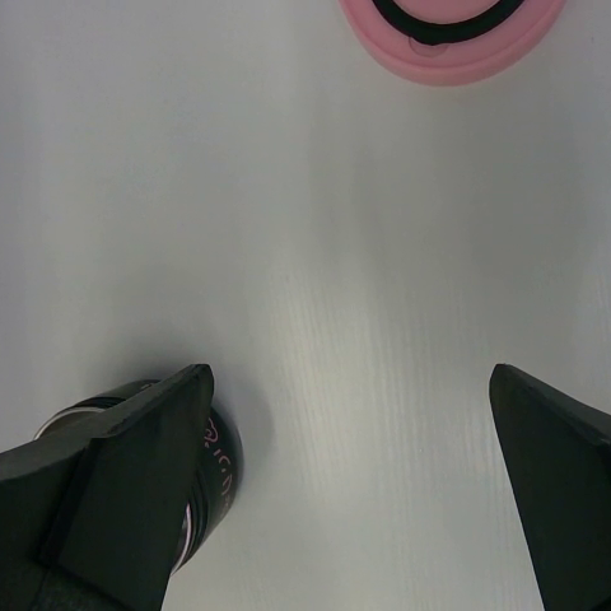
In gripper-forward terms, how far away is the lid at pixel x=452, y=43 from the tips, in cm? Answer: About 18.1 centimeters.
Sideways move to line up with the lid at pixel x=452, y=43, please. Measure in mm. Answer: About 51 millimeters to the right, I think.
